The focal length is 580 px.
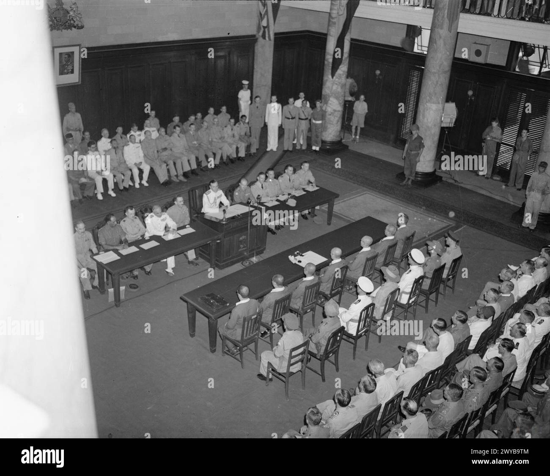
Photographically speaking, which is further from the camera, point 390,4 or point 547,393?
point 390,4

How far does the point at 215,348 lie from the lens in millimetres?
8461

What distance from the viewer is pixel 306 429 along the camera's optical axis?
614 centimetres

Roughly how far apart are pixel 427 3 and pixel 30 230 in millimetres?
15109

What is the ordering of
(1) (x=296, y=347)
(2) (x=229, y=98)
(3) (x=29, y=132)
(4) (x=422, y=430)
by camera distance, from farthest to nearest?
(2) (x=229, y=98) > (1) (x=296, y=347) > (4) (x=422, y=430) > (3) (x=29, y=132)

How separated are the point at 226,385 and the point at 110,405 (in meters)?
1.50

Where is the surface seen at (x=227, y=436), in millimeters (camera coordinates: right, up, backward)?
(-556, -2344, -6883)

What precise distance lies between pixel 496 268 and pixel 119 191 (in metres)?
8.26

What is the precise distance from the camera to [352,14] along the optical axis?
589 inches

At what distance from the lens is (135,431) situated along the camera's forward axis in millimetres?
6965

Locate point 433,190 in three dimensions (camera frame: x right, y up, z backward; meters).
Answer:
(3.95, 1.18, -14.53)

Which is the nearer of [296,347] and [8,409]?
[8,409]

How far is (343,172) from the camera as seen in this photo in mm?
15359

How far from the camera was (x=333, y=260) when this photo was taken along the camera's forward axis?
927 cm

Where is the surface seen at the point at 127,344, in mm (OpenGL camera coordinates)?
(-2143, -1539, -8461)

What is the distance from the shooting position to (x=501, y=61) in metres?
14.7

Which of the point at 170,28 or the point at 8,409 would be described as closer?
the point at 8,409

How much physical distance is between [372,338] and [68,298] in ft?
26.8

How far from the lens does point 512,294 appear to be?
28.2ft

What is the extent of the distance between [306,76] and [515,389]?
1387 centimetres

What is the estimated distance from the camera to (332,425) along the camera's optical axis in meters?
6.36

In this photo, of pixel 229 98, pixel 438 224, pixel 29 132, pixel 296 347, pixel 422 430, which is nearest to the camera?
pixel 29 132
